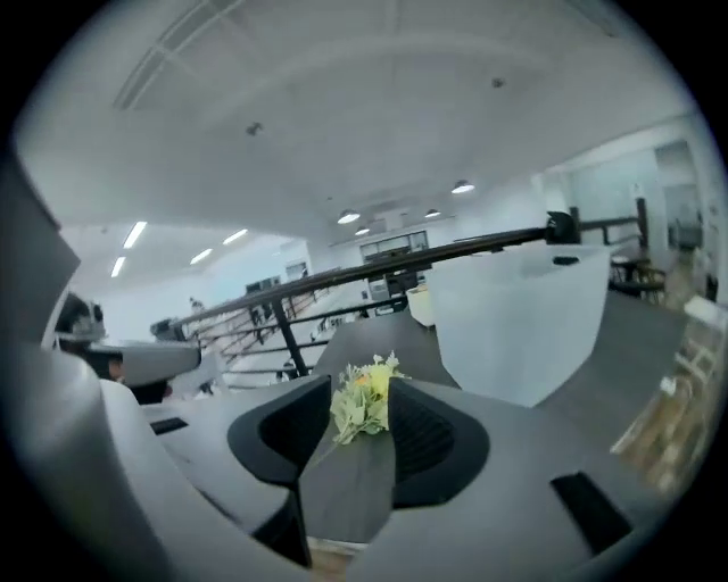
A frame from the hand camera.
The basket @ x=522, y=318 is at a depth of 0.144 m.
Taking depth into account, the basket @ x=522, y=318 and the spot at x=369, y=133 are 4.018 m apart.
Looking through the camera, the flowers @ x=362, y=398 is about 0.258 m away.
Out of the spot at x=340, y=350 and the spot at x=369, y=133, closest to the camera is the spot at x=340, y=350.
In this image, the depth of the spot at x=395, y=151 is roughly 3.404 m.
Checking the spot at x=391, y=129 against the spot at x=367, y=339, the one with less depth is the spot at x=367, y=339.
The extra depth of the spot at x=461, y=290 over the spot at x=478, y=298 is 0.033 m.
